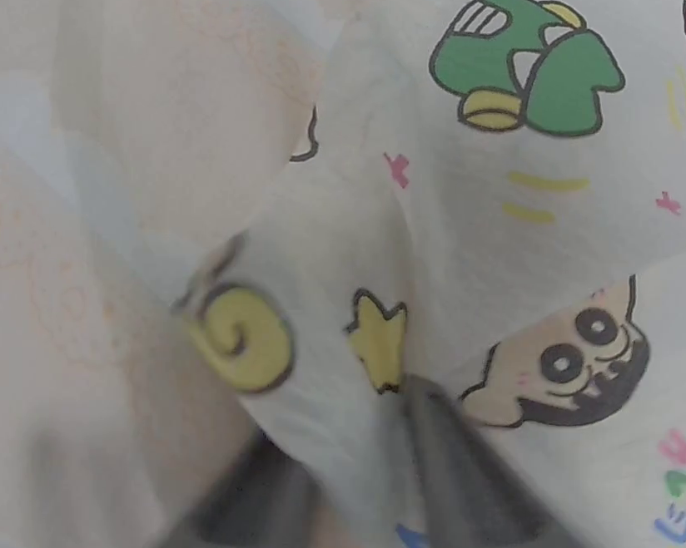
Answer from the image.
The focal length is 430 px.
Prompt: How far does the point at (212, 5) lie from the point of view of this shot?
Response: ~10.2 centimetres

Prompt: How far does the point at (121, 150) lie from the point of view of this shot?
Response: ~8.7 centimetres

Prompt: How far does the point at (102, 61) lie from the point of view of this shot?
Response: ~9.2 centimetres

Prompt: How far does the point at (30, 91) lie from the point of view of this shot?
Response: ~8.5 centimetres

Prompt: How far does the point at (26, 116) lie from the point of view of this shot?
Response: ~8.4 centimetres

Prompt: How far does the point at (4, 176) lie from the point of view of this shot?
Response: ~8.0 centimetres

